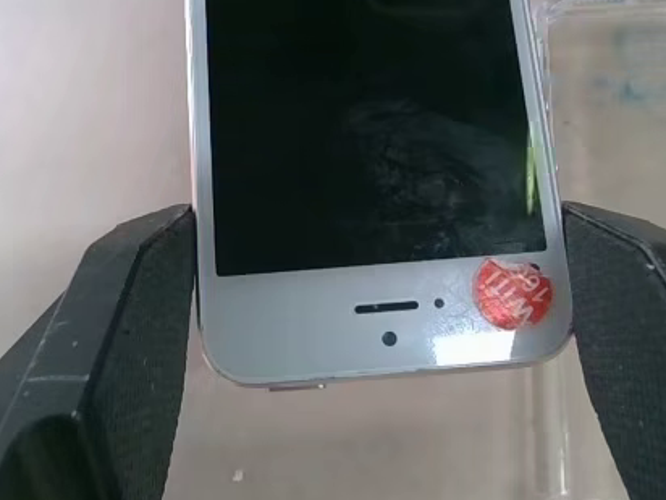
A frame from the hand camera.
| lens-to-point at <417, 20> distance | 11 cm. |
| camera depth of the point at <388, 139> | 11 cm. |
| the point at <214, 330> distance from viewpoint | 10 cm. |
